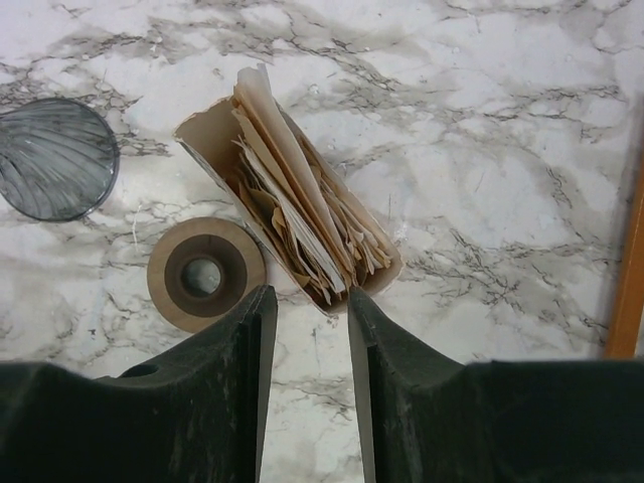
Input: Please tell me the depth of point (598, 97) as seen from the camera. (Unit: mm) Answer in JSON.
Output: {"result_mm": 355}
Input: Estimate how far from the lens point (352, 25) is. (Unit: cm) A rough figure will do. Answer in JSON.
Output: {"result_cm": 35}
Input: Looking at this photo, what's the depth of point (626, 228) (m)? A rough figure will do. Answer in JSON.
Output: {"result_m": 0.35}
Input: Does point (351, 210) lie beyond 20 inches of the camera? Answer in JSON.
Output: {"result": false}
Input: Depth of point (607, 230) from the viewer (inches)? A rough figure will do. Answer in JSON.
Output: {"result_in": 14}
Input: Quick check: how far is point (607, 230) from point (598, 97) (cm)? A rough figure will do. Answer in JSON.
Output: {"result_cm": 12}
